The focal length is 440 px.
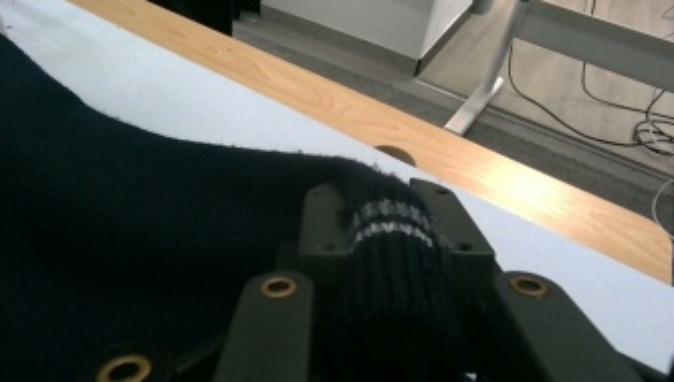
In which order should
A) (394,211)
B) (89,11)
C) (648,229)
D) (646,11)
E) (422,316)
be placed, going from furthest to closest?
1. (646,11)
2. (89,11)
3. (648,229)
4. (394,211)
5. (422,316)

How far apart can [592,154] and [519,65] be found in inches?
23.17

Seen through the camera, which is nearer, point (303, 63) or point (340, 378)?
point (340, 378)

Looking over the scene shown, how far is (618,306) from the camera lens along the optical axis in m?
0.305

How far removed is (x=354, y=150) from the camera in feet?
1.292

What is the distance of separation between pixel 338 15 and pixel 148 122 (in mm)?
1548

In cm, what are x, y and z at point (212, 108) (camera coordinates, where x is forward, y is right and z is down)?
(41.4, -11.7, -7.8)

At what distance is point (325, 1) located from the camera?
69.71 inches

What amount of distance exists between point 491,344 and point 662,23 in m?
3.130

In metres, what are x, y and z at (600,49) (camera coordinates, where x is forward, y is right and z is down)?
(1.437, 0.868, -0.466)

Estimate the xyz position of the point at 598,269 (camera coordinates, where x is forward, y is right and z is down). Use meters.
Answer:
(0.326, 0.195, 0.059)

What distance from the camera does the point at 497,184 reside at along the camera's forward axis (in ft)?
1.360

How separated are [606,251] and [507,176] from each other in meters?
0.106

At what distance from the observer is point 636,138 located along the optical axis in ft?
5.465

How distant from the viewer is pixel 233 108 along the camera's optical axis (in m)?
0.416

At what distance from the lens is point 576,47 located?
1.464 meters

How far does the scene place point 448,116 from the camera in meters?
1.610

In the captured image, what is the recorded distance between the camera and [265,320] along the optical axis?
64 mm

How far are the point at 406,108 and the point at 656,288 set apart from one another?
4.411 ft

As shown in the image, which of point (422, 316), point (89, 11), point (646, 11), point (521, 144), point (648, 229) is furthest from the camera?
point (646, 11)

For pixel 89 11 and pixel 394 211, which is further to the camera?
pixel 89 11

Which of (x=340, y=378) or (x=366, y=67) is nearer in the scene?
(x=340, y=378)

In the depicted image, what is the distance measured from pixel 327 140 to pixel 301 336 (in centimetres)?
34.3
